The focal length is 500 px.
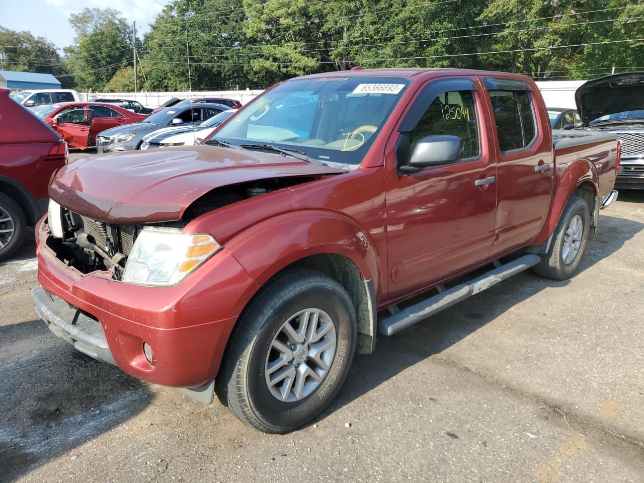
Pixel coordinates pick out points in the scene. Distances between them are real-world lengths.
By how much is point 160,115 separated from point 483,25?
34486mm

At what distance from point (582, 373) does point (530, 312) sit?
3.31 ft

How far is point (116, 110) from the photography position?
52.4 ft

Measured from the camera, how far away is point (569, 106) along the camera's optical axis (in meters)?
25.4

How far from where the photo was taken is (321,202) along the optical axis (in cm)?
262

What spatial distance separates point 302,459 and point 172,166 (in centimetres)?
168

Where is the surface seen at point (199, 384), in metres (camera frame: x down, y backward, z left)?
(0.67, -2.34, 0.57)

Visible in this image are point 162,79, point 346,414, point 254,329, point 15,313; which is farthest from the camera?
point 162,79

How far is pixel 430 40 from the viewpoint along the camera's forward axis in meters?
38.6

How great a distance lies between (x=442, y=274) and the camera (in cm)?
354

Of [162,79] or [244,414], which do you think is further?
[162,79]

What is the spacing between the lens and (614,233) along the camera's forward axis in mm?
7070

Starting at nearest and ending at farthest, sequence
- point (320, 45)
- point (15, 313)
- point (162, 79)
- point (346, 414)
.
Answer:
point (346, 414)
point (15, 313)
point (320, 45)
point (162, 79)

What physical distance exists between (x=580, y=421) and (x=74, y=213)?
325 centimetres

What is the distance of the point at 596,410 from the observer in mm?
2992

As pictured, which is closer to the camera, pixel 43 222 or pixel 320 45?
pixel 43 222

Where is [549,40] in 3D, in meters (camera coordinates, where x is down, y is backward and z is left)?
(-14.85, -36.78, -16.82)

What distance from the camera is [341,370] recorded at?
2.85 meters

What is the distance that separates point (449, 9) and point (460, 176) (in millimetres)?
39815

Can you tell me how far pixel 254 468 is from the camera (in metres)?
2.43

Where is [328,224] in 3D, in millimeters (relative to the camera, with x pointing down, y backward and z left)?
(-91, -2623, -36)

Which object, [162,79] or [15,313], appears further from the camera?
[162,79]

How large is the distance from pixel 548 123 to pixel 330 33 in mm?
47659
